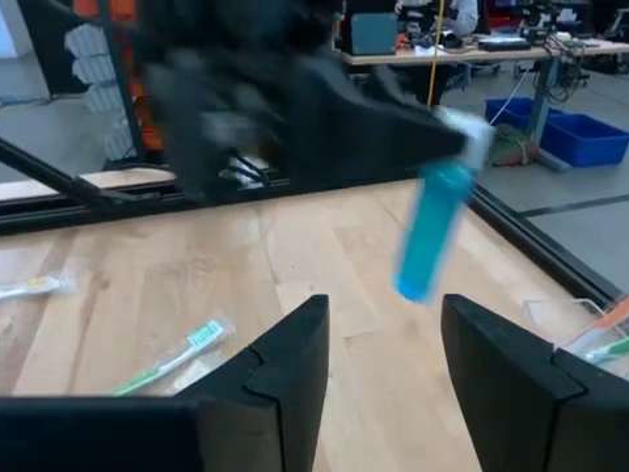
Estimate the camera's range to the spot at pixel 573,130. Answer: roughly 2897 millimeters
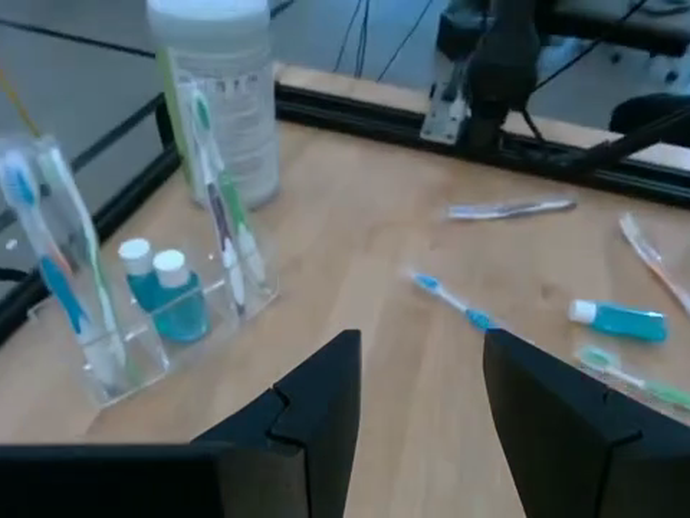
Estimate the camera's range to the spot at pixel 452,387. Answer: roughly 396 millimeters
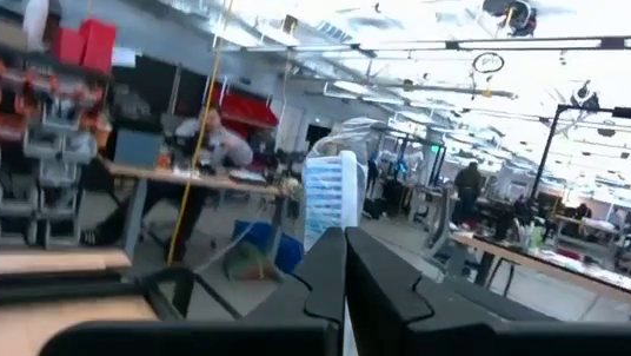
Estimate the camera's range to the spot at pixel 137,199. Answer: roughly 2403 millimeters
